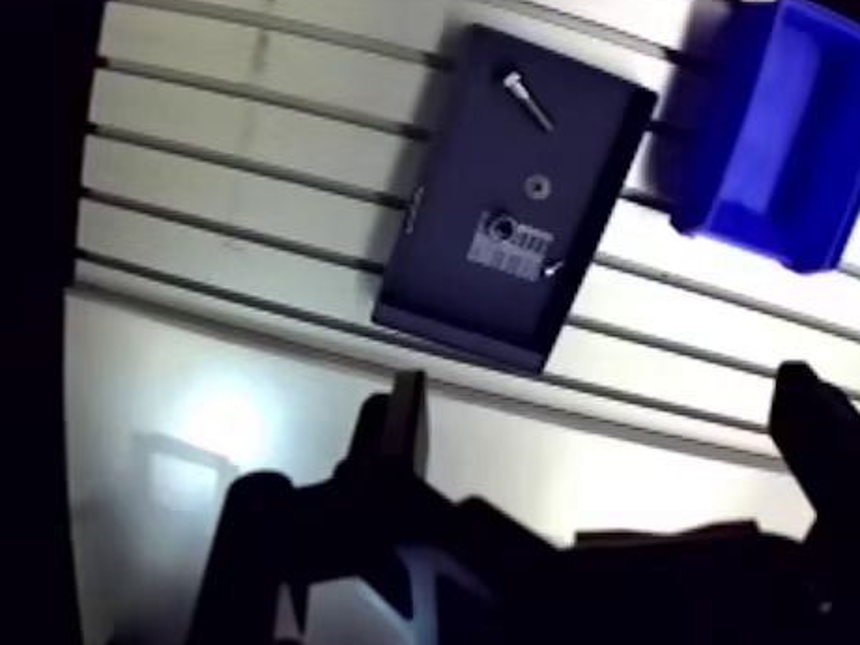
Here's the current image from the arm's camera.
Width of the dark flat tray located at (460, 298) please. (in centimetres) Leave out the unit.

12.5

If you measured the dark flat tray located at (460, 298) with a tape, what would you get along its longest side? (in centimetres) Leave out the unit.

20.9

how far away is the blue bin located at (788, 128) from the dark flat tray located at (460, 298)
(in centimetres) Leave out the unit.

26.3

